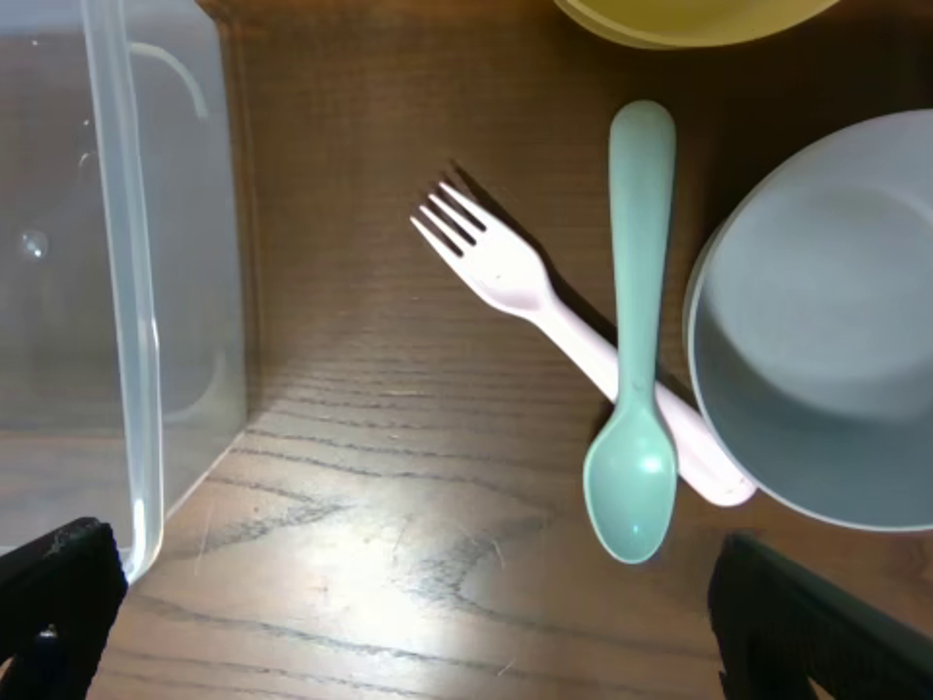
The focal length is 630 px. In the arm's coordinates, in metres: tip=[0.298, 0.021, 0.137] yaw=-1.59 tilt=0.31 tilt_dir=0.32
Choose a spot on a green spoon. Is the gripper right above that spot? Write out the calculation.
Green spoon: at (630, 459)
Spot straight below the gripper: (449, 383)
Offset right in the image ≈ 0.067 m
Offset up in the image ≈ -0.025 m
Image right, in the arm's axes = (cos(yaw), sin(yaw)) = (cos(-1.59), sin(-1.59)) = (-0.019, -1.000)
Image up, in the arm's axes = (-sin(yaw), cos(yaw)) = (1.000, -0.019)
Move = offset right × image right + offset up × image up = 0.067 × (-0.019, -1.000) + (-0.025) × (1.000, -0.019) = (-0.026, -0.067) m
Goal = tip + move = (0.298, 0.021) + (-0.026, -0.067) = (0.272, -0.046) m
Length of the move = √((-0.026)² + (-0.067)²) = 0.072 m
Lined up (within 0.02 m)? 0.072 ≥ 0.02, so no
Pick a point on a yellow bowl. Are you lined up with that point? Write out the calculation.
Yellow bowl: at (652, 30)
Spot straight below the gripper: (449, 383)
Offset right in the image ≈ 0.065 m
Offset up in the image ≈ 0.122 m
Image right, in the arm's axes = (cos(yaw), sin(yaw)) = (cos(-1.59), sin(-1.59)) = (-0.019, -1.000)
Image up, in the arm's axes = (-sin(yaw), cos(yaw)) = (1.000, -0.019)
Move = offset right × image right + offset up × image up = 0.065 × (-0.019, -1.000) + 0.122 × (1.000, -0.019) = (0.121, -0.067) m
Goal = tip + move = (0.298, 0.021) + (0.121, -0.067) = (0.419, -0.046) m
Length of the move = √(0.121² + (-0.067)²) = 0.138 m
Lined up (within 0.02 m)? 0.138 ≥ 0.02, so no
